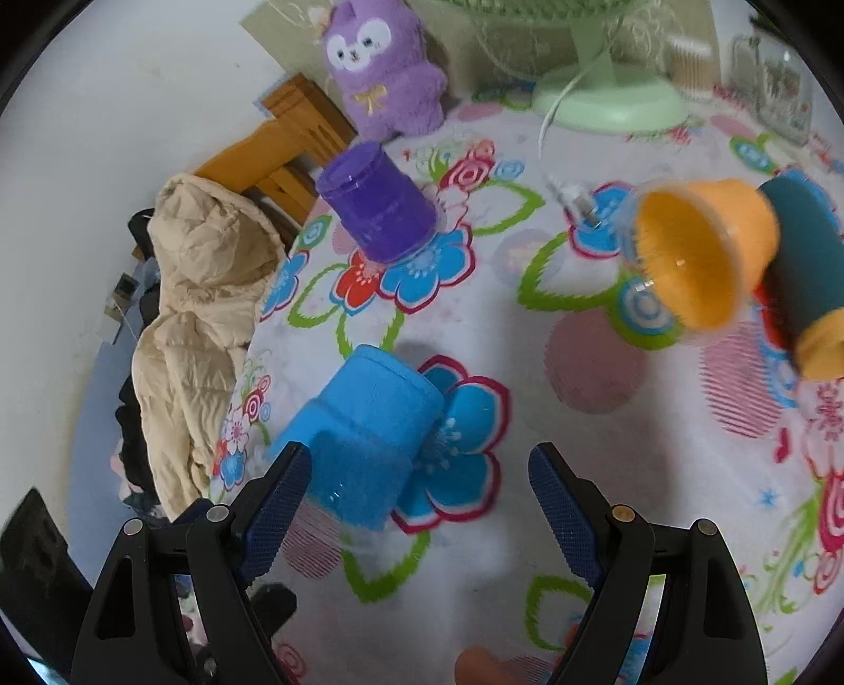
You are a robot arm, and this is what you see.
(1) When painting this scene from back to front, would the purple cup near column 382, row 207 be painted before the blue cup near column 364, row 429?
Solution: yes
(2) Suppose a cable pulls the purple cup near column 382, row 207 and the blue cup near column 364, row 429 toward the lens at the same speed. Does the blue cup near column 364, row 429 arrive first?
Solution: yes
